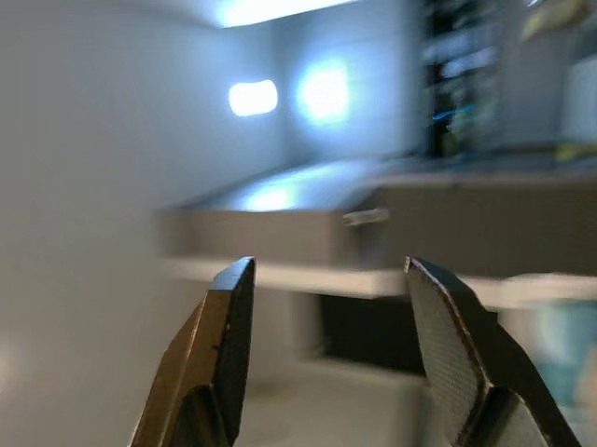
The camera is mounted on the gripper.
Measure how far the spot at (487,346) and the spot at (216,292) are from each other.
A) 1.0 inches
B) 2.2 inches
B) 2.2 inches
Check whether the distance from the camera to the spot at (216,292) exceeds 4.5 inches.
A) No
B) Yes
A) No
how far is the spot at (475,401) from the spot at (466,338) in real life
0.4 inches.
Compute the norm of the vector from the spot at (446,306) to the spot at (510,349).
0.5 inches.
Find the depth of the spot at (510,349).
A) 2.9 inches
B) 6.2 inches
A) 2.9 inches
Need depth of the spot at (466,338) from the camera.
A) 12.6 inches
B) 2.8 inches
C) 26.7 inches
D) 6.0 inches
B) 2.8 inches
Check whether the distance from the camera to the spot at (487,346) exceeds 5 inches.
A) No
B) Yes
A) No
